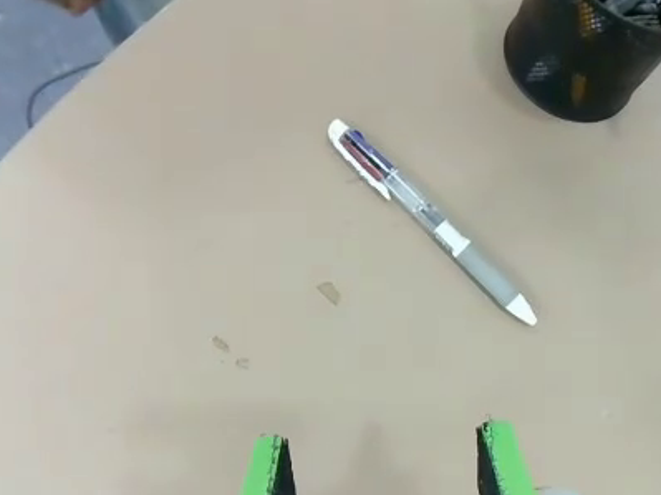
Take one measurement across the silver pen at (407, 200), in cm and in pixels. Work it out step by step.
True size ≈ 14.3 cm
Edges: (331, 124), (532, 325)
Apparent size = √((532 - 331)² + (325 - 124)²) = 284 px
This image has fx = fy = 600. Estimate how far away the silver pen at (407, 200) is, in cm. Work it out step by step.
Distance from the camera = focal length · true size / apparent size = 600 · 14.3 / 284 = 30.2 cm
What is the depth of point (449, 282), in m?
0.295
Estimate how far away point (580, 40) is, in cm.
25.0
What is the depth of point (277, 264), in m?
0.294
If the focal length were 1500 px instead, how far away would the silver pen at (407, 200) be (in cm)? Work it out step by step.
Distance from the camera = focal length · true size / apparent size = 1500 · 14.3 / 284 = 75.5 cm
